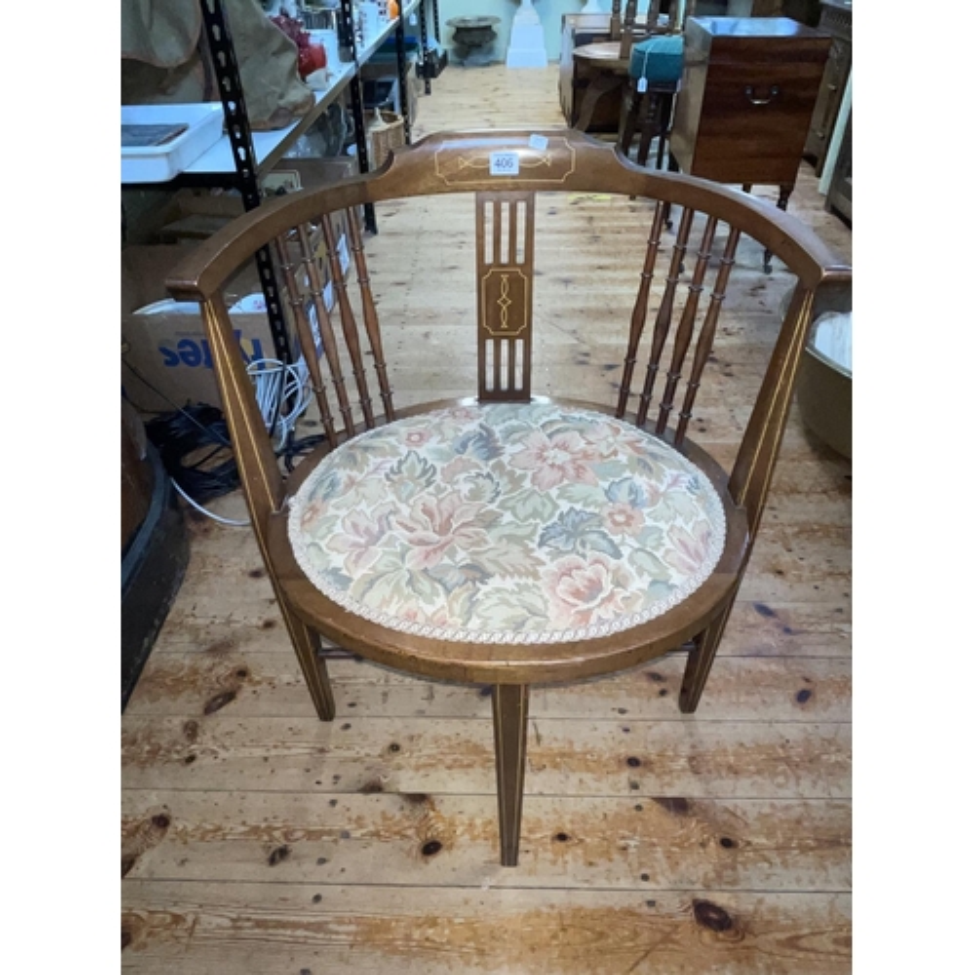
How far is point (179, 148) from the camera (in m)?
1.286
